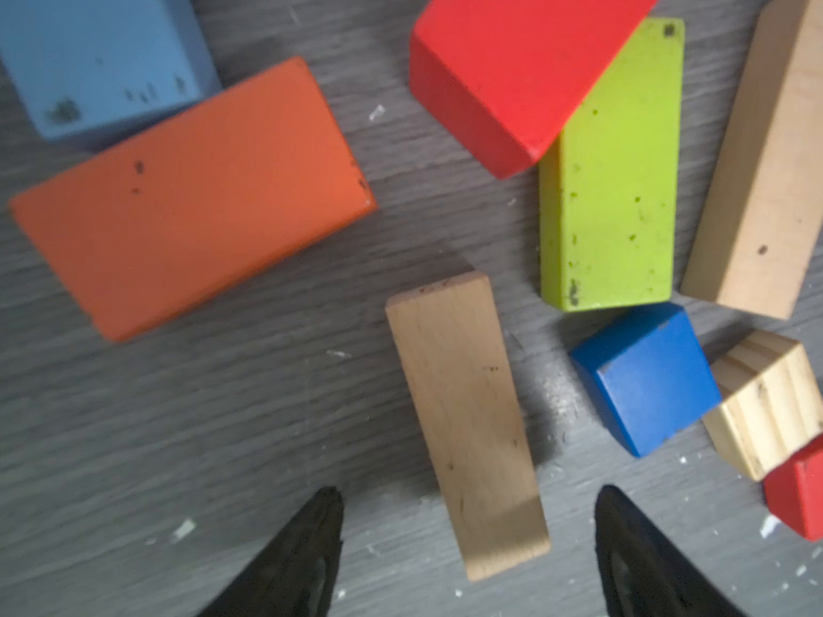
(1) Which way would you flick the red block at pixel (822, 488), right or left from the camera's view, to shrink its gap to the blue cube at pixel (641, 364)?
Solution: left
(2) If this photo were mirrored left to right, would the red block at pixel (822, 488) end up on the right half?
Solution: no
(3) From the camera's view, does putting your hand on the left side of the tan cube at pixel (769, 418) and pushing move the tan cube at pixel (769, 418) toward the blue cube at pixel (641, 364)?
Solution: no
(4) If you read the image row by row starting at the bottom edge, which of the blue cube at pixel (641, 364) or the red block at pixel (822, 488) comes up first?
Solution: the red block
(5) If the camera turned toward the tan cube at pixel (769, 418) and badly overshot, from which edge of the view would the tan cube at pixel (769, 418) leave, right or left?
Solution: left
